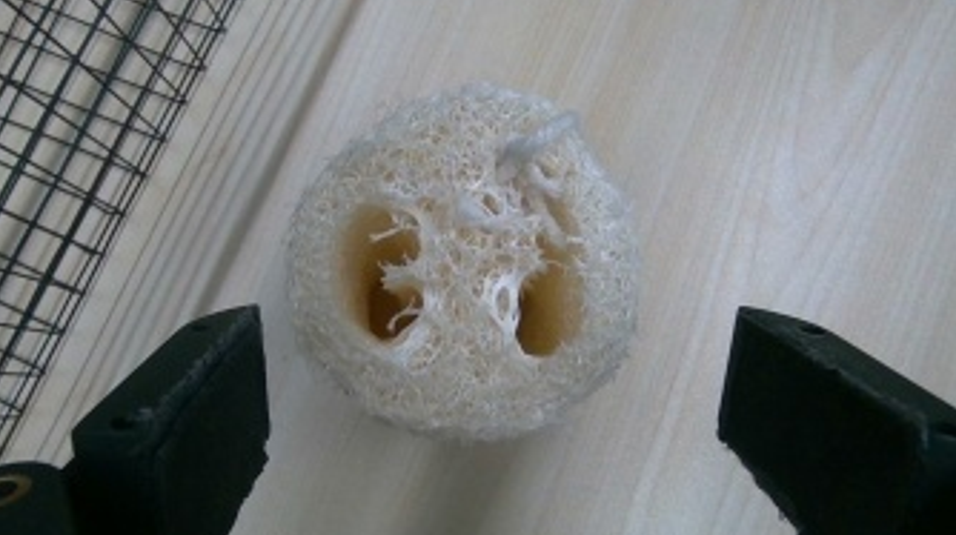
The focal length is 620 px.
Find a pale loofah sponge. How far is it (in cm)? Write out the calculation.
Pixel: (465, 261)
Edge pixels: (317, 357), (611, 185)
Size in pixels = sqrt((611 - 317)**2 + (357 - 185)**2) = 341 px
Actual size ~ 5.7 cm
Distance = focal length * actual size / size in pixels = 620 * 5.7 / 341 = 10.4 cm
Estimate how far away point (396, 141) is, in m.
0.10
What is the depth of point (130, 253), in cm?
18.9
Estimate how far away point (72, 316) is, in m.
0.19
